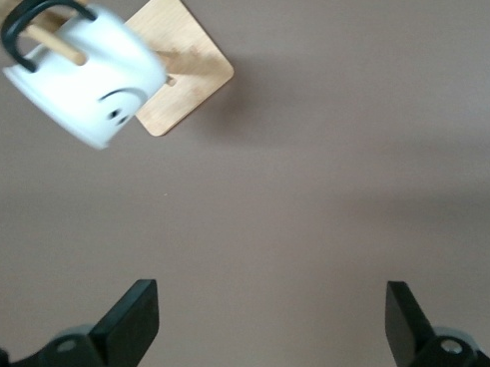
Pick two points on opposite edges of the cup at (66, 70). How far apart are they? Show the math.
Physical span: about 9.1 cm
Opposite edges: (36, 104), (116, 16)
Span in the image = sqrt((116 - 36)^2 + (104 - 16)^2) = 119 px
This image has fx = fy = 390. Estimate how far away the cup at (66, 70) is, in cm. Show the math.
Distance from the camera = focal length * physical span / span in the image = 390 * 9.1 / 119 = 29.8 cm
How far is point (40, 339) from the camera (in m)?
0.641
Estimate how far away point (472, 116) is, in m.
0.565
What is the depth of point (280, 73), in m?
0.575
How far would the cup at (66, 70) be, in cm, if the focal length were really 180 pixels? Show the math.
Distance from the camera = focal length * physical span / span in the image = 180 * 9.1 / 119 = 13.8 cm
